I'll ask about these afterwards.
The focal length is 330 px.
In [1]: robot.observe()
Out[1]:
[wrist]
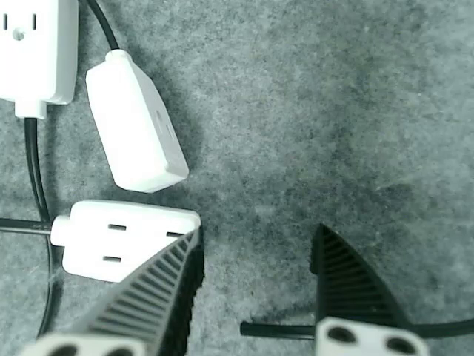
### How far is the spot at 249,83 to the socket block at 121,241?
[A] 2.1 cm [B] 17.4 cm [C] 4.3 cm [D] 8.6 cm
D

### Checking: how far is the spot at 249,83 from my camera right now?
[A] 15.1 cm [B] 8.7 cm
A

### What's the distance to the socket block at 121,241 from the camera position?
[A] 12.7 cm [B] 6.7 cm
A

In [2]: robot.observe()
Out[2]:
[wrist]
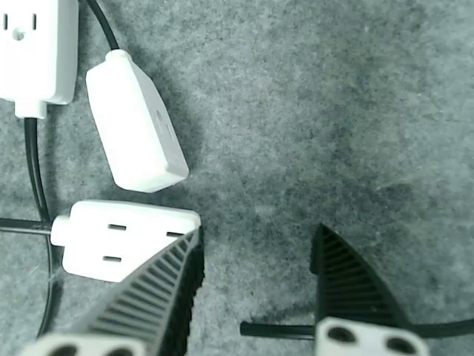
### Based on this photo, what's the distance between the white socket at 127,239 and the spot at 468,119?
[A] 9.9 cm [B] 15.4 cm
B

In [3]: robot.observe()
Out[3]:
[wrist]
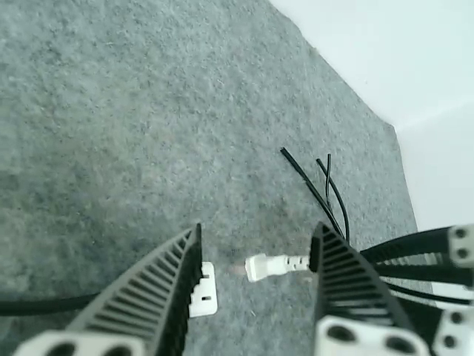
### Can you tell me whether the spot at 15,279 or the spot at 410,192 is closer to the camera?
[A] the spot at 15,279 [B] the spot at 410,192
A

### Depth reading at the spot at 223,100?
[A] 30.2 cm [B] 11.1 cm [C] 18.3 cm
A

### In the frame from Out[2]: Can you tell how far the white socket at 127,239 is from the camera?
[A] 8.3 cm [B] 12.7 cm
B

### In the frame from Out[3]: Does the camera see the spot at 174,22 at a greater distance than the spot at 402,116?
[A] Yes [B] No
B

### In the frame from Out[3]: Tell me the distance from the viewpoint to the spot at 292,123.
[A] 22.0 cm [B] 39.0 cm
B

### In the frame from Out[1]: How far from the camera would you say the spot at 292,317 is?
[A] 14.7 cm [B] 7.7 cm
A

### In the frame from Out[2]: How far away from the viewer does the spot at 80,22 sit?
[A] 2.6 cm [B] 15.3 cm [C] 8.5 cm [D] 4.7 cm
B

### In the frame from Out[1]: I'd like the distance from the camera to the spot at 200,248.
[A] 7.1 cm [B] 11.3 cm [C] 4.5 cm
B

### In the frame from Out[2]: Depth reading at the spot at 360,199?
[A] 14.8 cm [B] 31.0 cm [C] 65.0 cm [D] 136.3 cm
A

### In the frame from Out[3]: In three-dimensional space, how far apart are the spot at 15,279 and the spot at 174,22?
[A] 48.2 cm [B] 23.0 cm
B

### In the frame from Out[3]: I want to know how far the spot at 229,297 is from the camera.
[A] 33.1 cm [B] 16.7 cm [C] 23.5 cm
C

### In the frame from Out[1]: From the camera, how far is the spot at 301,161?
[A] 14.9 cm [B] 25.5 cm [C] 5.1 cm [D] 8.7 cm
A

